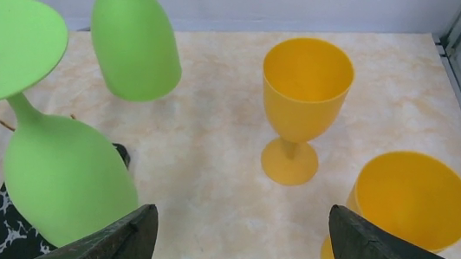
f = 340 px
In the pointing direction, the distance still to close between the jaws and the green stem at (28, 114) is 69 millimetres.
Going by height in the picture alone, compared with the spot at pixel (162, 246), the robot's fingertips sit higher.
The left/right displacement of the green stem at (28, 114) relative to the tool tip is 127 millimetres to the left.
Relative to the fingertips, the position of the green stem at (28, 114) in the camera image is higher.
